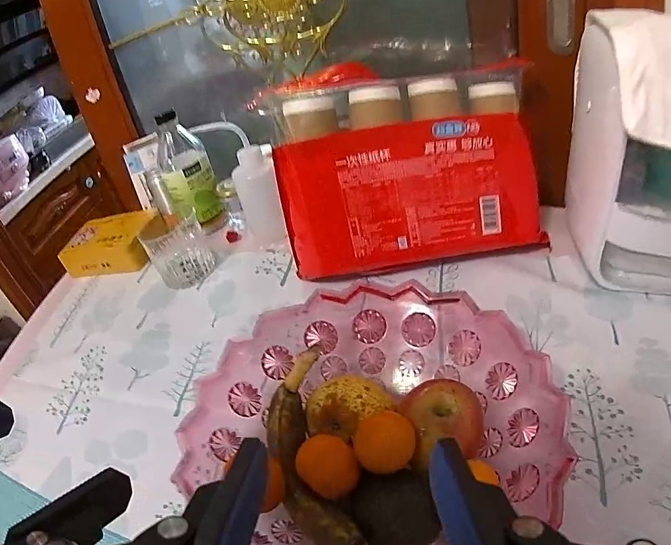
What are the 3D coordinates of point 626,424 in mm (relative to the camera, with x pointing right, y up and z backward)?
(252, -121, -273)

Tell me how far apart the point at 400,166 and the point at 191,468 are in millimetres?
332

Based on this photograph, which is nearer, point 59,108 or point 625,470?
point 625,470

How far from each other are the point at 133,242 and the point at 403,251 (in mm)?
394

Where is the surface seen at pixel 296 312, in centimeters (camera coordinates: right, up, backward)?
(-3.3, -3.4, -35.2)

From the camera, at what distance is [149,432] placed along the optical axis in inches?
14.04

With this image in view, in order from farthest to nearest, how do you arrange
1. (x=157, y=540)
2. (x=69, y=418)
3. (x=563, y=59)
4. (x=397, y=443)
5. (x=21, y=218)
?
1. (x=21, y=218)
2. (x=563, y=59)
3. (x=69, y=418)
4. (x=397, y=443)
5. (x=157, y=540)

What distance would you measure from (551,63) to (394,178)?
10.75 inches

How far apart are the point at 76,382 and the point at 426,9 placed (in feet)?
2.11

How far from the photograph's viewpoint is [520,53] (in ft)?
1.42

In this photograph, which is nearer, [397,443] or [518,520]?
[518,520]

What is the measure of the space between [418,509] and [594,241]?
1.064 ft

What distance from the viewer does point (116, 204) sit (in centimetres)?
161.5

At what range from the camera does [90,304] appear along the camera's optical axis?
0.55m

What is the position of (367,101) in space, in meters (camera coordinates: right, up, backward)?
(0.031, 0.179, -0.403)

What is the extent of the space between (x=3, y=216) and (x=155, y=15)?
1.00 meters

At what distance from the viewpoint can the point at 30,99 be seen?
127.8 cm

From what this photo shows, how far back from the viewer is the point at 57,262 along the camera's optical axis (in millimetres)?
1305

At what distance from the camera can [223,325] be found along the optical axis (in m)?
0.45

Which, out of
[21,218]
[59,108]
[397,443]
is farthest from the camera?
[59,108]

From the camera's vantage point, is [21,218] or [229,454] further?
[21,218]

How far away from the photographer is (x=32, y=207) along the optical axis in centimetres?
118.3

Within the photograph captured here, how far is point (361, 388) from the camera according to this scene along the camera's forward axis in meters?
0.29
